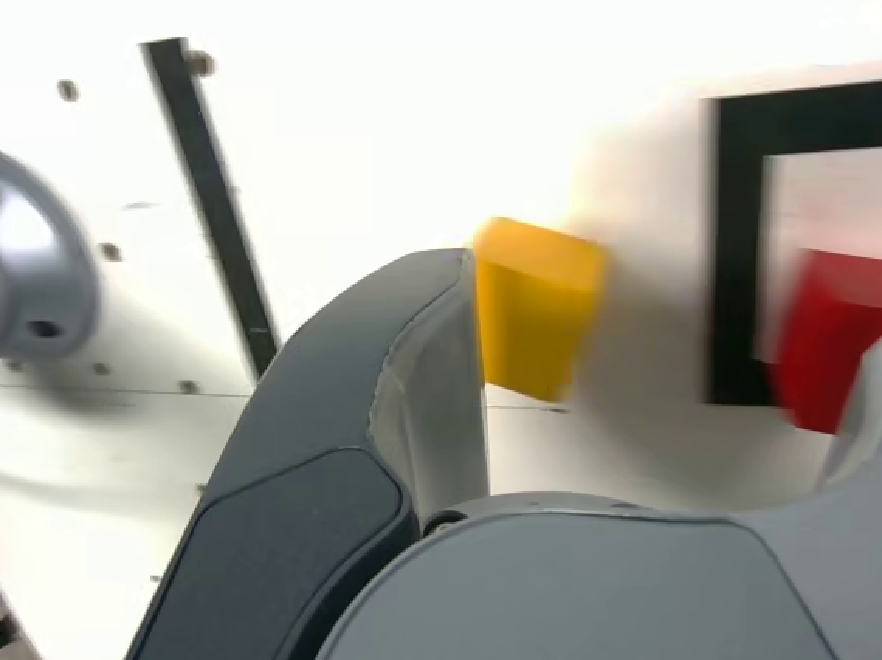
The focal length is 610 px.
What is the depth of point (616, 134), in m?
0.19
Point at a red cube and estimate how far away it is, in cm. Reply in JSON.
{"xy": [850, 298], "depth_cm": 16.0}
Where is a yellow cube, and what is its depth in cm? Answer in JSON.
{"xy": [540, 278], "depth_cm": 17.2}
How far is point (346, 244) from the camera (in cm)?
23.0
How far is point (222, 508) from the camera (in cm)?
7.1
